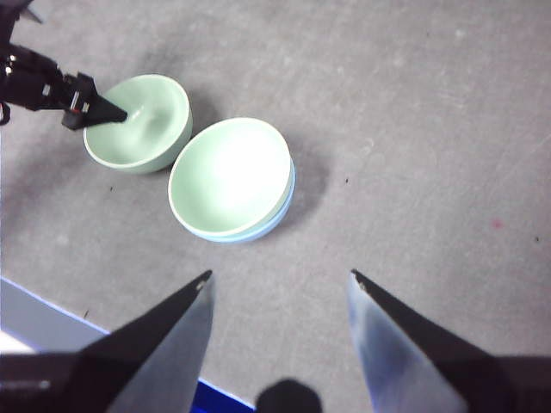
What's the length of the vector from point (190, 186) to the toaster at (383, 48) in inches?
I can't tell, because I don't see any toaster.
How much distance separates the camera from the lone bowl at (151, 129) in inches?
I'd say 20.9 in.
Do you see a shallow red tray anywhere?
no
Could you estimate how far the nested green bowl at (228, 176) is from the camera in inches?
Looks like 17.8 in.
